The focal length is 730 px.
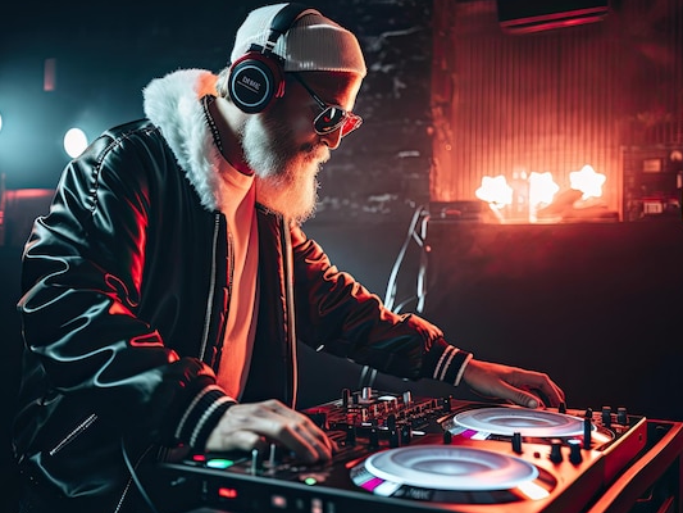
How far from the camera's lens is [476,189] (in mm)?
3351

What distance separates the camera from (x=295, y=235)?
1878mm

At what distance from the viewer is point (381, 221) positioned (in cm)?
310

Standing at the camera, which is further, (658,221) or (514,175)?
(514,175)

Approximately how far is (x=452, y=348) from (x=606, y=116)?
1878 millimetres

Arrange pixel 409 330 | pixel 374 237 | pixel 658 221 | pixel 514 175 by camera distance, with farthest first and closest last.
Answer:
pixel 514 175 > pixel 374 237 > pixel 658 221 > pixel 409 330

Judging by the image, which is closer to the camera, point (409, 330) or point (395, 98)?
point (409, 330)

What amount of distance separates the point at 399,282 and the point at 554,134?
1.14m

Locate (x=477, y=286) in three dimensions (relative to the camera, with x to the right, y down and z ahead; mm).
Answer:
(431, 96, 2328)

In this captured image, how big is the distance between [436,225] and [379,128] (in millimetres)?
869

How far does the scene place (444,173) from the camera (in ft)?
10.6

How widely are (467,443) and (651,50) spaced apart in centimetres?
254

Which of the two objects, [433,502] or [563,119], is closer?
[433,502]

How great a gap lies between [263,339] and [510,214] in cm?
147

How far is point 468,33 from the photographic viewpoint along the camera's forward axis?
11.2 ft

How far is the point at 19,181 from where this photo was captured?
393 centimetres

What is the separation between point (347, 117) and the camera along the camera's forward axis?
1.55 metres

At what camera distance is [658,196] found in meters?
2.23

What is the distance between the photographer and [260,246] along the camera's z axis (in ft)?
5.50

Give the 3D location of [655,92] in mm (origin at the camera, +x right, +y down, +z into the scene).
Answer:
(1312, -684, 3085)

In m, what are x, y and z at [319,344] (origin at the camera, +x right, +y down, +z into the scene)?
(-0.06, 0.22, 1.84)

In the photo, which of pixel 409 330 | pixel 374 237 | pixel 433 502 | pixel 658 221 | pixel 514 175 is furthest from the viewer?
pixel 514 175

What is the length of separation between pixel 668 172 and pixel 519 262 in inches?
20.8
